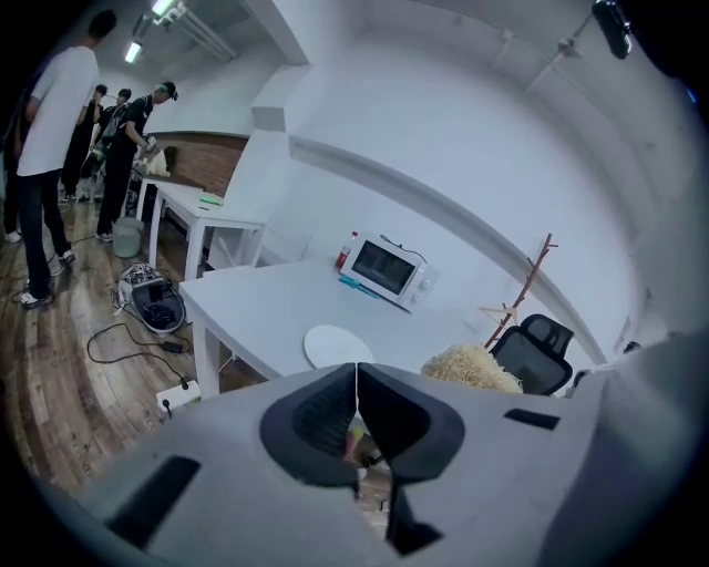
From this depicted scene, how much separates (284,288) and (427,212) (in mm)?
1126

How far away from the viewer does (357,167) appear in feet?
3.773

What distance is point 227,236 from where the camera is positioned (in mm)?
1295

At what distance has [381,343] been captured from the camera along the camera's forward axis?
42.8cm

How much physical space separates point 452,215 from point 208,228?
2217 mm

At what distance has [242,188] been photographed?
3.843 feet

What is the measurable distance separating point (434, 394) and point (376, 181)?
1361 mm

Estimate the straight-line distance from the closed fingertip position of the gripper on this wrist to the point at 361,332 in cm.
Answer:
33.4

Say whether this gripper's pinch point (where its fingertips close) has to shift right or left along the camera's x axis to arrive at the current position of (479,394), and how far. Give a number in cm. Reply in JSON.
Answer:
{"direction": "right", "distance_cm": 4.8}

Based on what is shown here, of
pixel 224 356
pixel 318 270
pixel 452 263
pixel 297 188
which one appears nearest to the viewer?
pixel 318 270

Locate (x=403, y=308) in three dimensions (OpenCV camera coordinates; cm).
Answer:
(25.4, 13.6, 83.4)

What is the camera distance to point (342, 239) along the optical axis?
1272 millimetres

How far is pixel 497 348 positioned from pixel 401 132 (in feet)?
5.244

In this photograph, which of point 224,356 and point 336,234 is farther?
point 336,234

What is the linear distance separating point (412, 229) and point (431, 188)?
316 mm

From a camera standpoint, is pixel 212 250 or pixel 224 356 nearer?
pixel 224 356

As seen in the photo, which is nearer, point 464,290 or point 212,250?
point 464,290

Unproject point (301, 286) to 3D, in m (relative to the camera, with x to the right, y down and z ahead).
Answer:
(-0.168, 0.013, 0.521)

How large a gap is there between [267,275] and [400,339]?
0.456 metres

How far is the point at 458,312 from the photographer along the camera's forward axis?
3.954 ft

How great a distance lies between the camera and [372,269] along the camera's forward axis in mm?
793

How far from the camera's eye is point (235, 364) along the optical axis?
82.8cm

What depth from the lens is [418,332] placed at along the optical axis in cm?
62.4

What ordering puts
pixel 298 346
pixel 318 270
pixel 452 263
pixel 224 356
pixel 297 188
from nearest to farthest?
pixel 298 346
pixel 318 270
pixel 224 356
pixel 452 263
pixel 297 188

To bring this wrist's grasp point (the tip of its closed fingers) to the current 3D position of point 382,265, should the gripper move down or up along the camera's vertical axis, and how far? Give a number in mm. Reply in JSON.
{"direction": "up", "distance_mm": 134}

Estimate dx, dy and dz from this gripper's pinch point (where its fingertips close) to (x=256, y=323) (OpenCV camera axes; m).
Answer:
(-0.190, 0.025, 0.171)

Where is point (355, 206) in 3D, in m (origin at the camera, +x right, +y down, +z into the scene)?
(0.004, -0.579, 1.210)
